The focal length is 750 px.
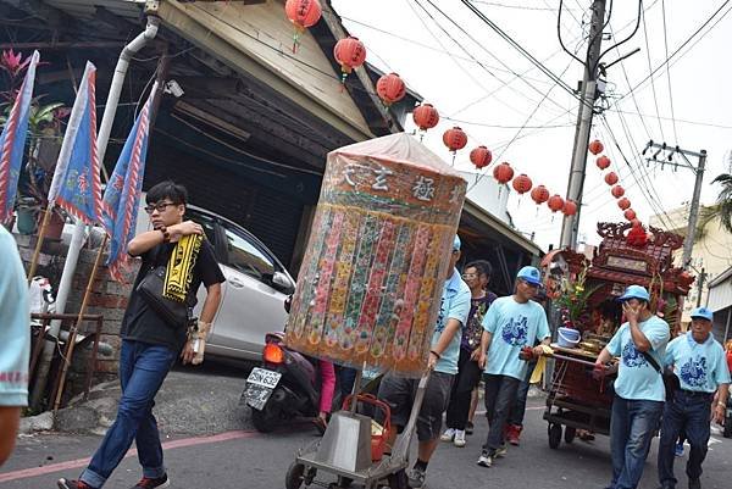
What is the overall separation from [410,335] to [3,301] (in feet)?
8.76

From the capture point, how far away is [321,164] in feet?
41.5

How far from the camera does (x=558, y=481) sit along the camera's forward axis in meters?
6.78

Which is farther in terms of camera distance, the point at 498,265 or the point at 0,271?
the point at 498,265

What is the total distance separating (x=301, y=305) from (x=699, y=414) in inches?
173

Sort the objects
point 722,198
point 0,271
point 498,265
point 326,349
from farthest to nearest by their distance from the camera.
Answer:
point 722,198 > point 498,265 > point 326,349 > point 0,271

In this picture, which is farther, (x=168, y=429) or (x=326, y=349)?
(x=168, y=429)

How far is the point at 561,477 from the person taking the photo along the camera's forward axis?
274 inches

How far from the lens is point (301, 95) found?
8.45 m

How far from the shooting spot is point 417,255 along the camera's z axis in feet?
13.2

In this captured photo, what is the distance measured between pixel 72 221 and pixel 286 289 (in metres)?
2.25

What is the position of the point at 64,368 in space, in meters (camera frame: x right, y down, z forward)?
(-2.40, 0.99, 5.95)

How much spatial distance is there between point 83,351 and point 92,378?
241 millimetres

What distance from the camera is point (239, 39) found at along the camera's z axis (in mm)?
11383

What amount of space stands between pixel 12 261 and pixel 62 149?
14.7 feet

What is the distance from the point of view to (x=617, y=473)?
6.07 m

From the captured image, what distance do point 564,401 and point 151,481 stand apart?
477 centimetres

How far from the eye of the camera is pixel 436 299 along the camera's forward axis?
13.6 ft

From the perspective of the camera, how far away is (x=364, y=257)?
13.1 feet

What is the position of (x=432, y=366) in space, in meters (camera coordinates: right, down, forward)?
(0.44, 0.80, 4.91)

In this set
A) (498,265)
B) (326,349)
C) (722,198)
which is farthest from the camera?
(722,198)

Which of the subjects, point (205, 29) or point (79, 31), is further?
point (79, 31)

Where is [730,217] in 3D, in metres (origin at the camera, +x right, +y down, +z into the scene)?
(10.86, -0.80, 22.27)
